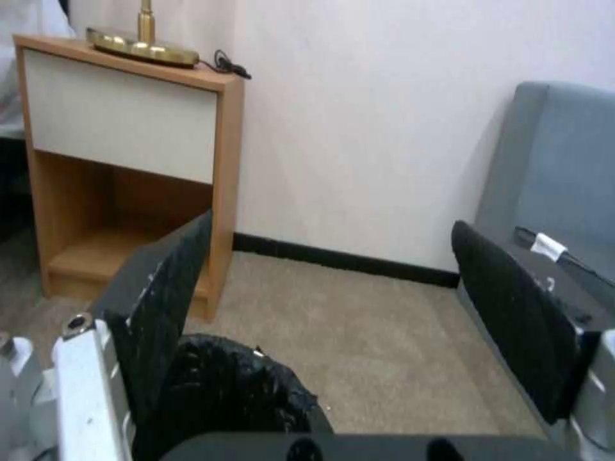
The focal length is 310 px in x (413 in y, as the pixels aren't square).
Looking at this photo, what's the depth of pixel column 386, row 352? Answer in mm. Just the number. 838
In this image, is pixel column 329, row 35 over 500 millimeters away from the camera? yes
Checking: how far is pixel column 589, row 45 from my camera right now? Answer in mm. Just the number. 949
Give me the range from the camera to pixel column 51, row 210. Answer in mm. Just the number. 710
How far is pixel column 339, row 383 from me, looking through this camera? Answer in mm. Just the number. 723
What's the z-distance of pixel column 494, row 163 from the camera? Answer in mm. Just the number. 1031
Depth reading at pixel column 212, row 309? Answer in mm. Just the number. 783
